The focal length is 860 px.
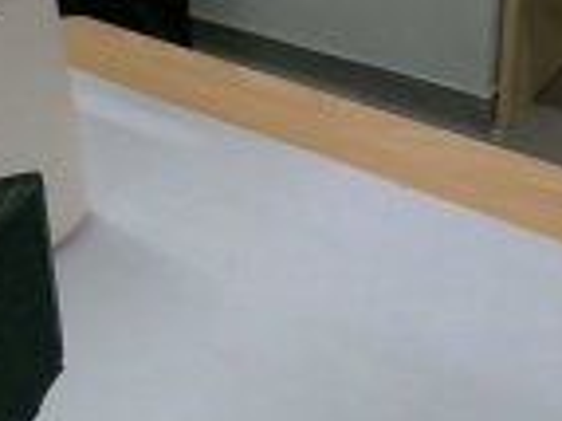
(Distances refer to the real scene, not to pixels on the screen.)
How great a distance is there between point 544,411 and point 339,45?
145.0 cm

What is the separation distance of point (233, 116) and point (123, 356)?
244mm

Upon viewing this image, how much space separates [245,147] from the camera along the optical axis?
0.530 meters

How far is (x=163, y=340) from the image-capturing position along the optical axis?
0.402 meters

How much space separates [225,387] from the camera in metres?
0.378

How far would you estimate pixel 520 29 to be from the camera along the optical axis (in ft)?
5.070

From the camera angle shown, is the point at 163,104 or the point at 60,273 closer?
the point at 60,273

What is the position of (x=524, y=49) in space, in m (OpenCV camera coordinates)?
(0.470, -0.309, 1.590)

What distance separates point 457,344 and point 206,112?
11.43 inches

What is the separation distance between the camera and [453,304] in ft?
1.328

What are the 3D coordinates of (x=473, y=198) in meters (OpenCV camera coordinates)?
(0.116, -0.007, 0.504)

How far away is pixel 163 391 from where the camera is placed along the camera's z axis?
378mm

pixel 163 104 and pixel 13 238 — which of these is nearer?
pixel 13 238

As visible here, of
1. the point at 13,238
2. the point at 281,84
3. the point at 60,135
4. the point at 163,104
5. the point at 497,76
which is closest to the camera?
the point at 13,238

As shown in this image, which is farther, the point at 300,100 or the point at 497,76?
the point at 497,76

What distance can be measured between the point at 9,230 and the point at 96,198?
0.429 meters

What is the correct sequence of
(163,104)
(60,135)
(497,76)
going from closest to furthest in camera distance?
(60,135)
(163,104)
(497,76)

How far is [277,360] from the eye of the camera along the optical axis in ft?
1.271

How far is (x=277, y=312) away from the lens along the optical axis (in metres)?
0.412

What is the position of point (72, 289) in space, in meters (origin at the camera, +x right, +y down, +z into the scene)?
(-0.101, 0.038, 0.437)

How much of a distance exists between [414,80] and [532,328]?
4.418 ft

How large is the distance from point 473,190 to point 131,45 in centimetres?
32.9

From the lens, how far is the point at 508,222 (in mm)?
484
